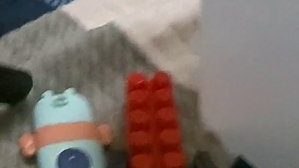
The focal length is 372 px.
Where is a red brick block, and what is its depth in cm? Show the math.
Location: (158, 148)
Opposite edges: (126, 149), (183, 147)
Span in pixels = √((183 - 126)² + (149 - 147)²) = 57 px
Actual span ≈ 2.1 cm
Distance = focal length · actual span / span in pixels = 372 · 2.1 / 57 = 13.7 cm
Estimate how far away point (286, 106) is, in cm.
12.2
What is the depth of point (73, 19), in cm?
24.0
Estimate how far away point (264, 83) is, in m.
0.127
